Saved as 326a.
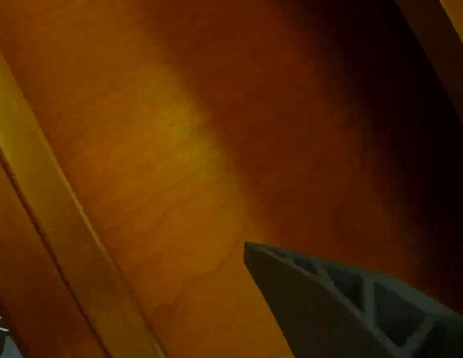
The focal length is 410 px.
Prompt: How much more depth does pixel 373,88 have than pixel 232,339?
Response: 6.7 centimeters

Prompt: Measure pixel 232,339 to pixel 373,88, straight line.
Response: 17.8 centimeters

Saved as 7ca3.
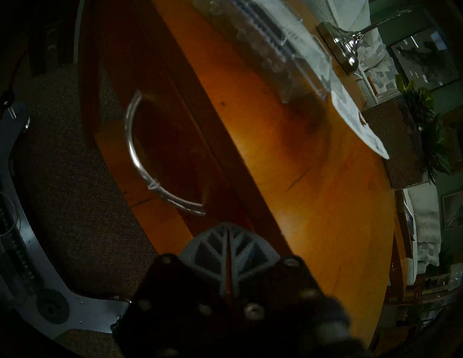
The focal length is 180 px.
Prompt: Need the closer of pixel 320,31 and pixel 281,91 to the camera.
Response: pixel 281,91

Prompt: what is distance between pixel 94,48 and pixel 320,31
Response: 45.2 centimeters

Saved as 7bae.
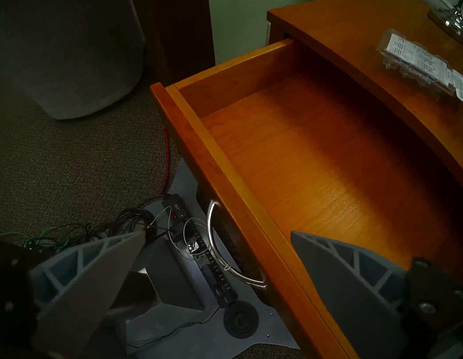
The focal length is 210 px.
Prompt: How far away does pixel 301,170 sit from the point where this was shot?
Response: 30.6 centimeters

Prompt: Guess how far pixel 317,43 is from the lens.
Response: 29.0 centimeters

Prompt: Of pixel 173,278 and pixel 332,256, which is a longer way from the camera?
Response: pixel 173,278

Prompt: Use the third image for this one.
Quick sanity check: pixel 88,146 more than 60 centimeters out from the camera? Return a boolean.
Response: true

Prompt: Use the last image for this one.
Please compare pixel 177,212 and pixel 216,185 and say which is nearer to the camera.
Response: pixel 216,185

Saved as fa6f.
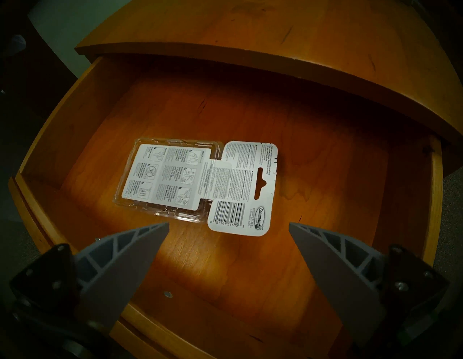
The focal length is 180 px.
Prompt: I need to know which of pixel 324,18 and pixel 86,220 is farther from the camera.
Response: pixel 86,220

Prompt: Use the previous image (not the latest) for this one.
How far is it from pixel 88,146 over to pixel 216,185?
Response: 103.9 centimeters

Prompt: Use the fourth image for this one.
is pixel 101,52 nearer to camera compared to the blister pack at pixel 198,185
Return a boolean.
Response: false

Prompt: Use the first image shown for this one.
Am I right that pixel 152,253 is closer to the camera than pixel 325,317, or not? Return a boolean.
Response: false

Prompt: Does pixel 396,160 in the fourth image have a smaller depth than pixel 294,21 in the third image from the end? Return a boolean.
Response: false

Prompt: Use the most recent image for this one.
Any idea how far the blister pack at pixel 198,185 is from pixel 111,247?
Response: 11.0 centimeters

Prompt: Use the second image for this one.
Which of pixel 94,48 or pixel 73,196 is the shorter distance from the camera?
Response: pixel 94,48

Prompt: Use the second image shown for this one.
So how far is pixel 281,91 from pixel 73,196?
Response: 64.9 centimeters

